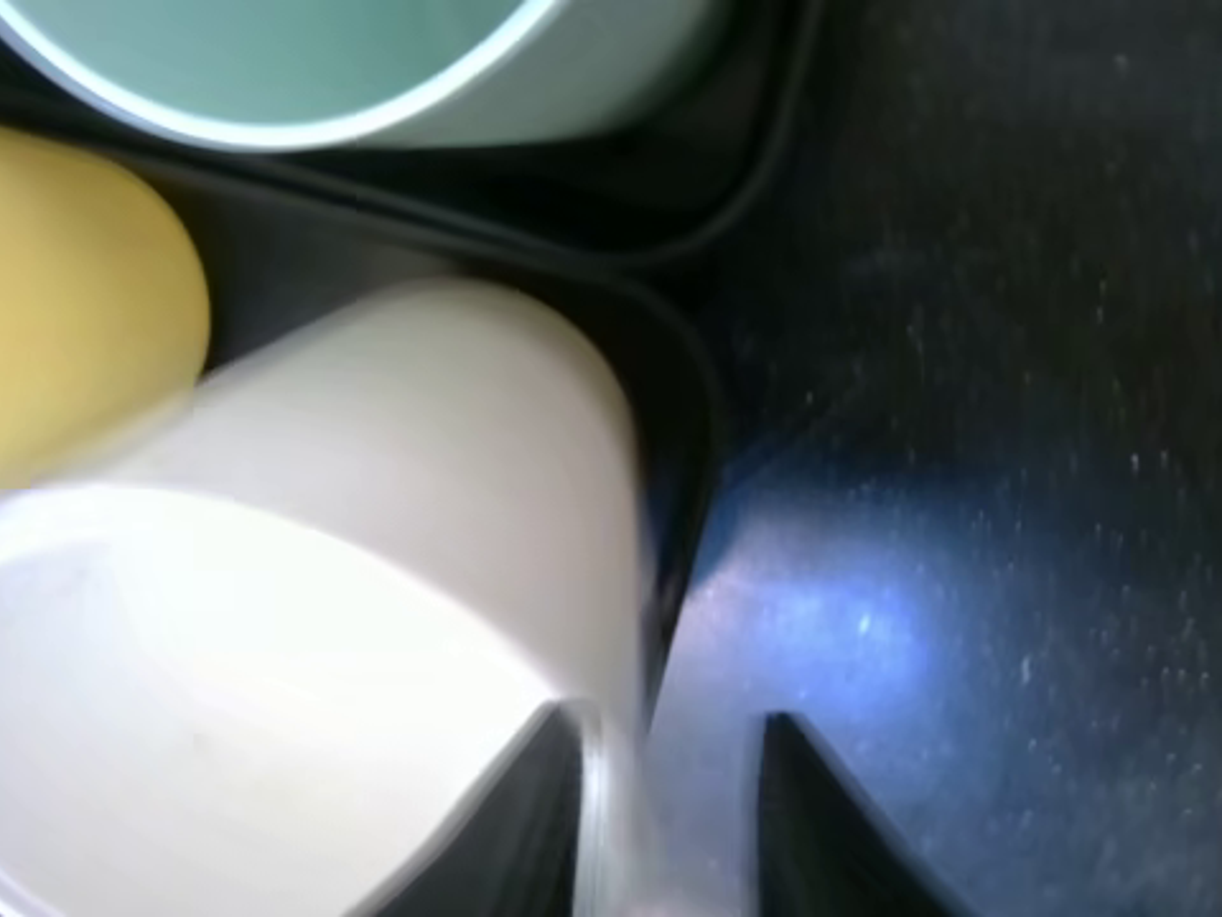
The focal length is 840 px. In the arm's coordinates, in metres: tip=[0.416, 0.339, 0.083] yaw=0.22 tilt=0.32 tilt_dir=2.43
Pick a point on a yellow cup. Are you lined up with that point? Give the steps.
Yellow cup: at (19, 306)
Spot straight below the gripper: (749, 545)
Offset right in the picture ≈ -0.110 m
Offset up in the picture ≈ 0.044 m
Picture right, in the arm's axes = (cos(yaw), sin(yaw)) = (cos(0.22), sin(0.22)) = (0.976, 0.218)
Picture up, in the arm's axes = (-sin(yaw), cos(yaw)) = (-0.218, 0.976)
Move = offset right × picture right + offset up × picture up = -0.110 × (0.976, 0.218) + 0.044 × (-0.218, 0.976) = (-0.117, 0.019) m
Goal = tip + move = (0.416, 0.339) + (-0.117, 0.019) = (0.299, 0.358) m
Length of the move = √((-0.117)² + 0.019²) = 0.119 m
Lined up (within 0.02 m)? 0.119 ≥ 0.02, so no
